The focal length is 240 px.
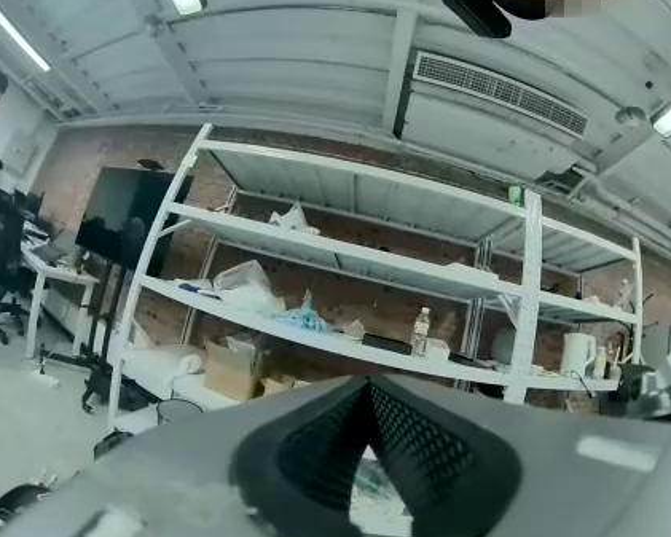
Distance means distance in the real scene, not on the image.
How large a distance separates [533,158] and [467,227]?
80.6cm

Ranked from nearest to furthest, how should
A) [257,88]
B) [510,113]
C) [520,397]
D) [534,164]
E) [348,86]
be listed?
[520,397] < [510,113] < [534,164] < [348,86] < [257,88]

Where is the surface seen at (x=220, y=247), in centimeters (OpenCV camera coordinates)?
(-85.5, -14.6, 171.2)

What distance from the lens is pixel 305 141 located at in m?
1.866

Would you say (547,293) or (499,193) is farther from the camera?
(499,193)

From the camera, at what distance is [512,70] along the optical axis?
1.021 meters

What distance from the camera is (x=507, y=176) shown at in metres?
1.512

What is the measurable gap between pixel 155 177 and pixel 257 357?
56.10 inches

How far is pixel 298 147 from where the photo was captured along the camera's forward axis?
185.8 centimetres

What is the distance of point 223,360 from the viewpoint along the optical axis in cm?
101.6

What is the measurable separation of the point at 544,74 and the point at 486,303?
1611 millimetres

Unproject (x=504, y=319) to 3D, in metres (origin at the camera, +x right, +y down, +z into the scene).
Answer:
(1.189, 0.382, 1.465)

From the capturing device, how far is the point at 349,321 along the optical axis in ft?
5.163

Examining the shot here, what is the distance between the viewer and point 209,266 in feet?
5.469

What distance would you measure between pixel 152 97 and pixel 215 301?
2.900 m

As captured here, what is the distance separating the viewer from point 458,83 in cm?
106.8

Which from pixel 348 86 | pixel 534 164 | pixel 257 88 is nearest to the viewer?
pixel 534 164

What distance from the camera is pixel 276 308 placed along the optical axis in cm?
121.2

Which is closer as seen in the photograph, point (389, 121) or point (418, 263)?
point (418, 263)

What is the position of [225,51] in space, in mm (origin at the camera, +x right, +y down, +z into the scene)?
(-956, -1764, 1472)

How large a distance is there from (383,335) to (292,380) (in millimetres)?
667

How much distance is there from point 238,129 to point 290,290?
158.2 centimetres

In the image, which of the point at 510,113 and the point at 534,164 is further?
the point at 534,164
